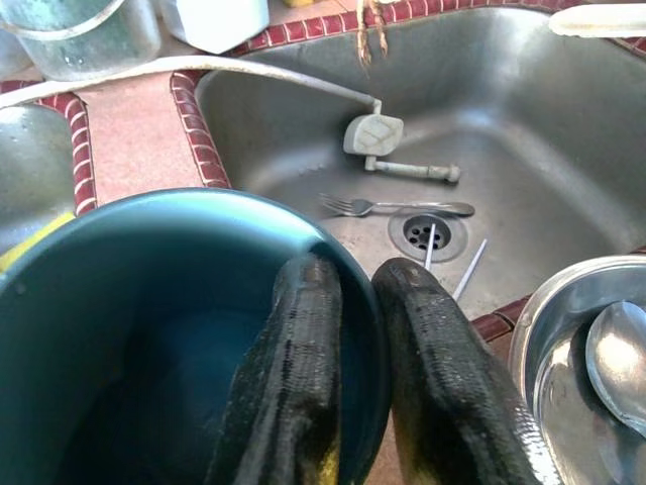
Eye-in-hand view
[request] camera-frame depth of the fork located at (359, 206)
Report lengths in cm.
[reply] Roughly 46.0 cm.
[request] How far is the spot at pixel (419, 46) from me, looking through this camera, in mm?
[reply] That's 455 mm.
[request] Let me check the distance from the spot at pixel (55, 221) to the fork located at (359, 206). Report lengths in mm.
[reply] Roughly 318 mm.
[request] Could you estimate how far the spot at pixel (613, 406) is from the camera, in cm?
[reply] Roughly 16.5 cm from the viewpoint.
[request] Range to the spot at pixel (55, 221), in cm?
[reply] It's 40.8 cm away.
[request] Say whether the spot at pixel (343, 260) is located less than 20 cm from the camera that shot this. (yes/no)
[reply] yes
